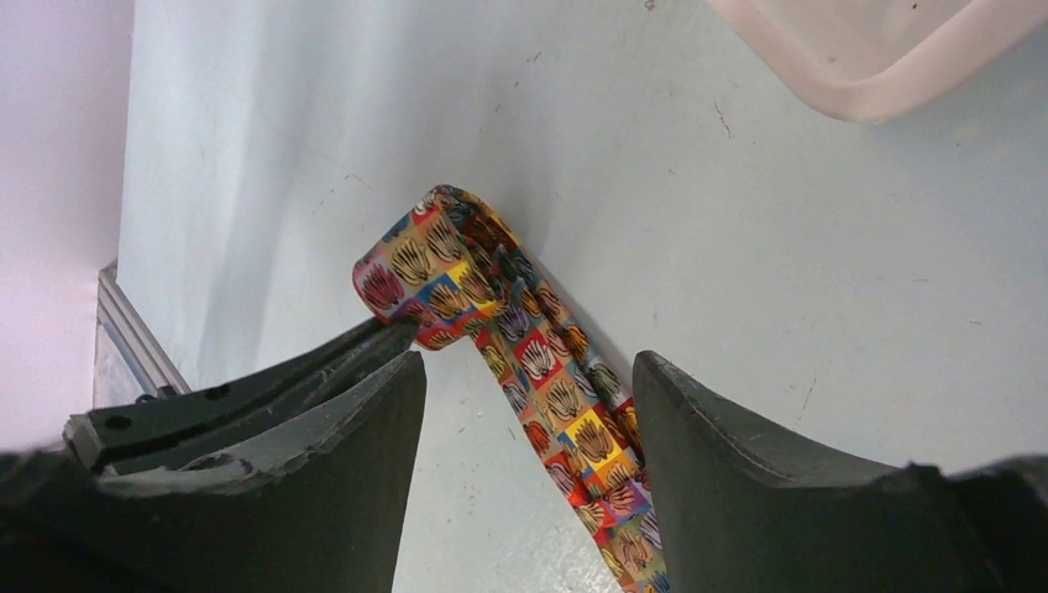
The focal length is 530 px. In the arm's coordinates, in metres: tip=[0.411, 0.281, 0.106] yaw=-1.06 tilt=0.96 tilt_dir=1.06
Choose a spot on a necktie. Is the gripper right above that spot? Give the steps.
Necktie: at (445, 274)
Where the gripper would land: (665, 318)
Offset right in the image: about -0.079 m
Offset up in the image: about 0.019 m
Image right, in the arm's axes = (cos(yaw), sin(yaw)) = (cos(-1.06), sin(-1.06)) = (0.489, -0.872)
Image up, in the arm's axes = (-sin(yaw), cos(yaw)) = (0.872, 0.489)
Move = offset right * image right + offset up * image up = -0.079 * (0.489, -0.872) + 0.019 * (0.872, 0.489) = (-0.022, 0.078) m
Goal = tip + move = (0.411, 0.281) + (-0.022, 0.078) = (0.389, 0.359) m
Distance to move = sqrt((-0.022)^2 + 0.078^2) = 0.081 m
Lined up (within 0.02 m)? 0.081 >= 0.02, so no
